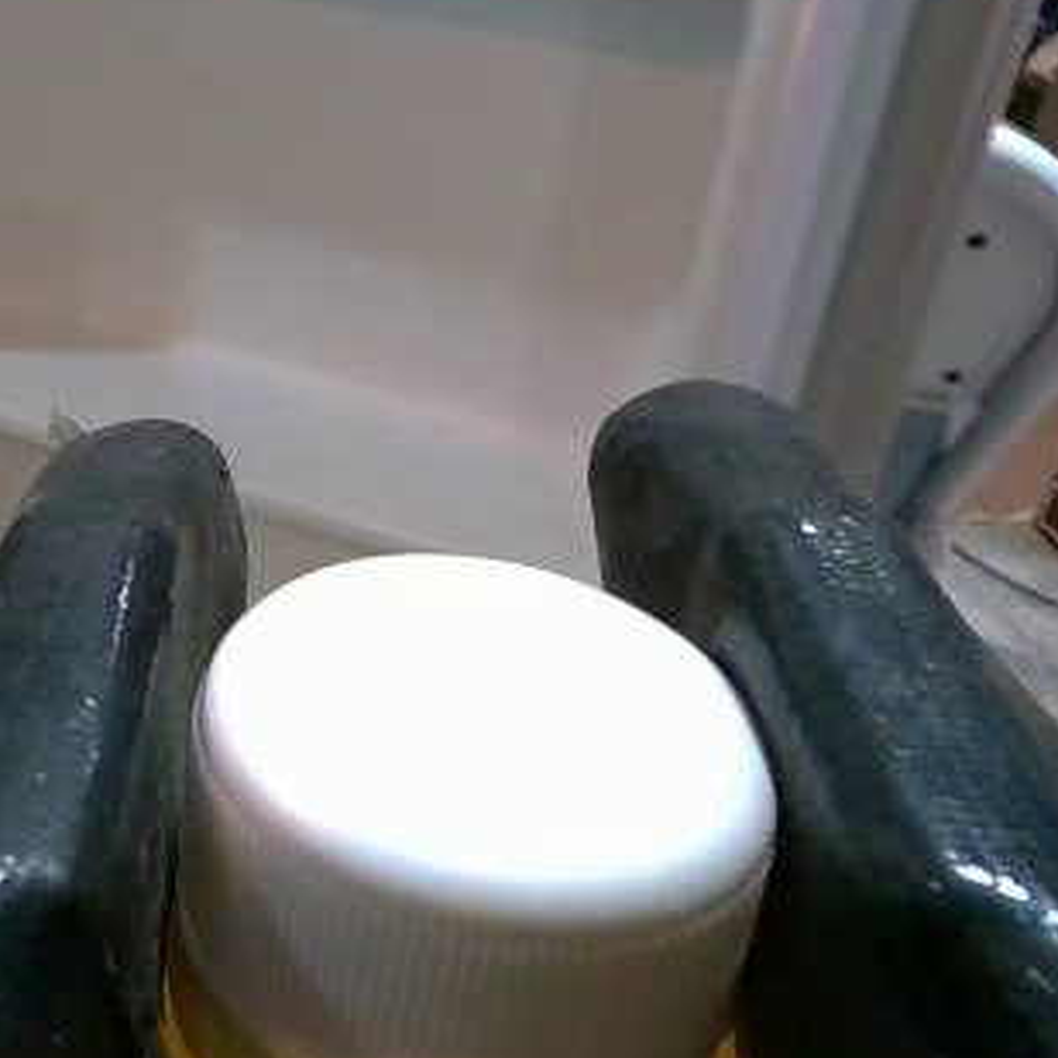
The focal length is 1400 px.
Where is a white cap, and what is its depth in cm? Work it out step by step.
Position in the image: (479, 850)
Endpoints: (184, 855), (752, 911)
Span in the image = √((752 − 184)² + (911 − 855)²) = 571 px
Physical span ≈ 2.6 cm
Distance = focal length × physical span ÷ span in the image = 1400 × 2.6 ÷ 571 = 6.4 cm
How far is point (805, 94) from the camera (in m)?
0.33
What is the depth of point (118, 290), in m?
0.51
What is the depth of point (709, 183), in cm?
40.1
